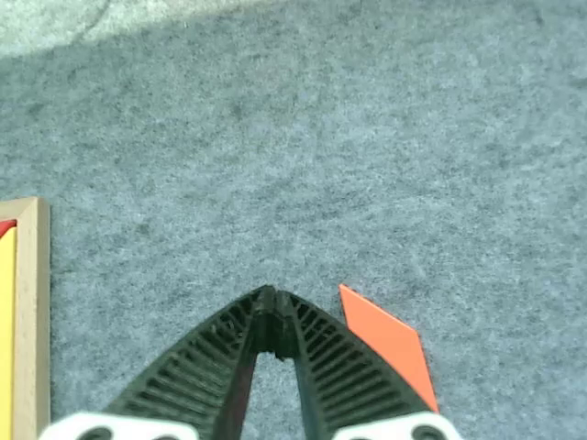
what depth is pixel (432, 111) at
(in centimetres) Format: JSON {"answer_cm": 19.1}
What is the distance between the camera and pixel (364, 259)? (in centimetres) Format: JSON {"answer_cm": 17.5}
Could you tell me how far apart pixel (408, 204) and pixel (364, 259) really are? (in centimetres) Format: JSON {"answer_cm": 3.1}
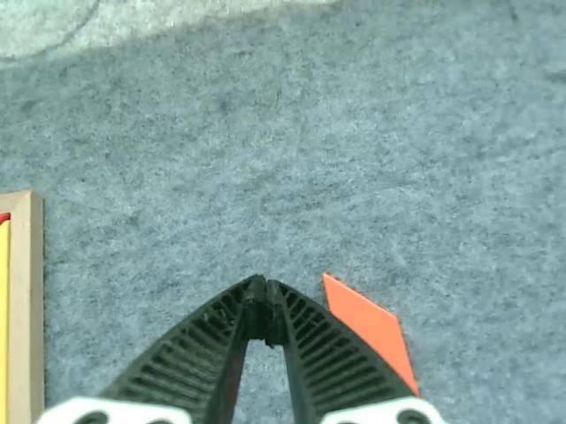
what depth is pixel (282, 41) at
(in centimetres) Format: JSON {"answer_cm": 20.5}
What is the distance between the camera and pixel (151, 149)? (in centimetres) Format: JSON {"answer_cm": 19.4}
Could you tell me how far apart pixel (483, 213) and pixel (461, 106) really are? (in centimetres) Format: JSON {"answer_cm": 5.3}
